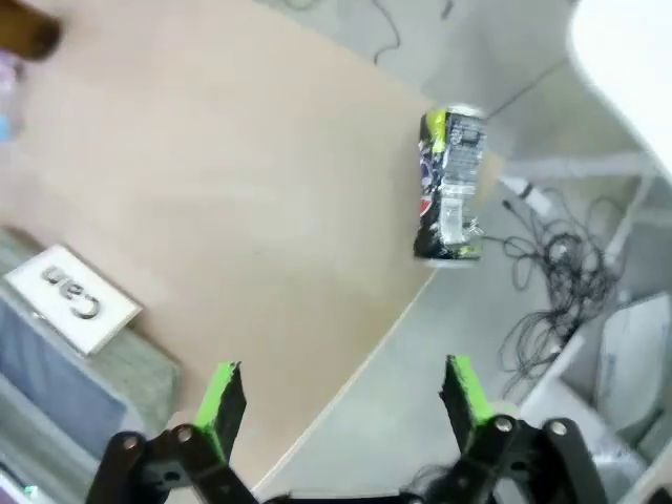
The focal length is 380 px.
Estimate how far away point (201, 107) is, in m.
0.284
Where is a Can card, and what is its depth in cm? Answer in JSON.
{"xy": [74, 299], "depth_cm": 26.6}
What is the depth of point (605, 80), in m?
0.281
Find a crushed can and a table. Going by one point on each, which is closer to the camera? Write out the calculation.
Crushed can: at (450, 188), depth ≈ 25.0 cm
Table: at (211, 158), depth ≈ 29.1 cm
Compare the depths: 25.0 < 29.1
Closer: crushed can
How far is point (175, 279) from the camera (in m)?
0.308
